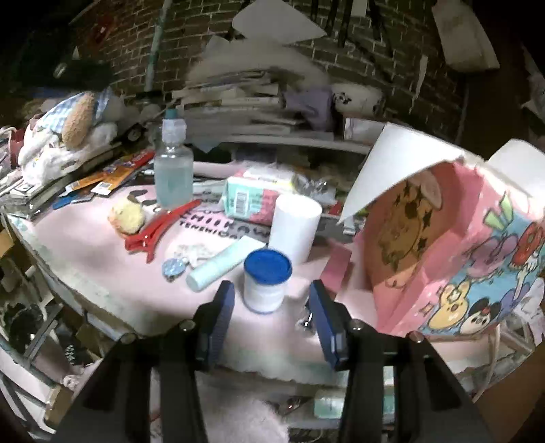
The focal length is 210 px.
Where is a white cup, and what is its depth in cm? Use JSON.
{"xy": [295, 228], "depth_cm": 16.7}
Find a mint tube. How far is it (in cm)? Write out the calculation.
Location: (225, 262)
Endpoints: (218, 253), (230, 271)
Span in pixels = √((230 − 218)² + (271 − 253)²) = 22 px
True span ≈ 1.8 cm
Depth = focal length × true span ÷ span in pixels = 210 × 1.8 ÷ 22 = 17.2 cm
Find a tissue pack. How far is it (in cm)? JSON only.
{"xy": [255, 198], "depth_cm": 21.4}
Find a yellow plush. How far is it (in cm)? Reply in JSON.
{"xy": [127, 215], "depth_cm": 16.6}
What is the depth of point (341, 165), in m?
0.390
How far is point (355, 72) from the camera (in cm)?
48.9
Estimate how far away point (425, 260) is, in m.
0.096
